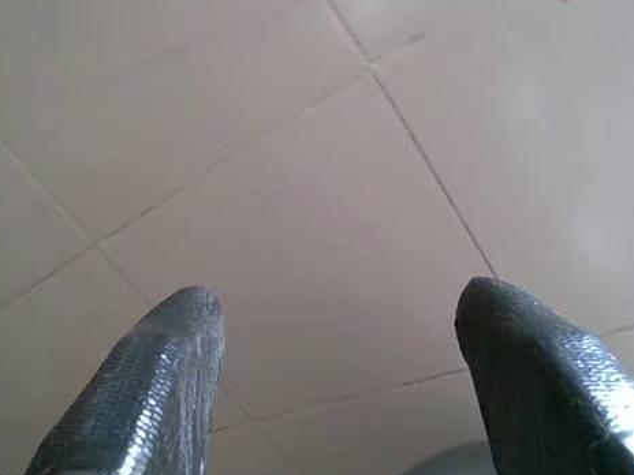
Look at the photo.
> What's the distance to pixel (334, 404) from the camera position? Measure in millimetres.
436
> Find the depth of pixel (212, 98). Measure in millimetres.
330
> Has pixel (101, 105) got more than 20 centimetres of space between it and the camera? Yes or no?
Yes.
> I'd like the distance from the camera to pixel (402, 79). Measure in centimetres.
30
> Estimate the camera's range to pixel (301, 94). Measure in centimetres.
31
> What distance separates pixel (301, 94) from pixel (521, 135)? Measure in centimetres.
12
